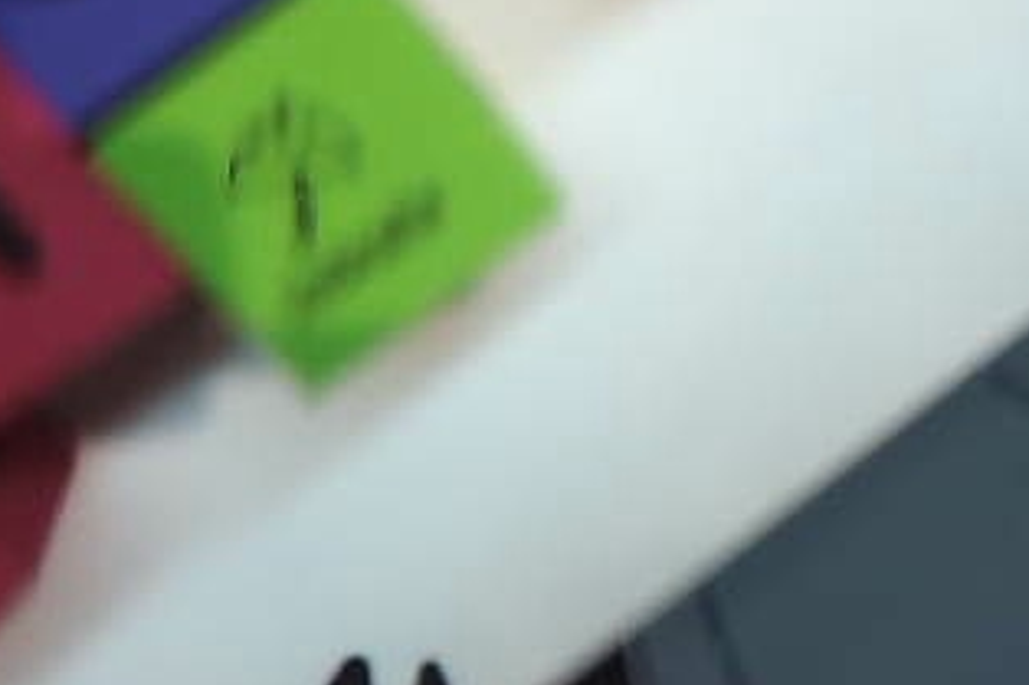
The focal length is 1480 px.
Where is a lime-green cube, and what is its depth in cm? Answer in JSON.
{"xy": [326, 168], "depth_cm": 21.4}
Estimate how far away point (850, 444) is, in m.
0.293
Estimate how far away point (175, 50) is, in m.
0.207
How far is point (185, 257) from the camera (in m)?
0.214
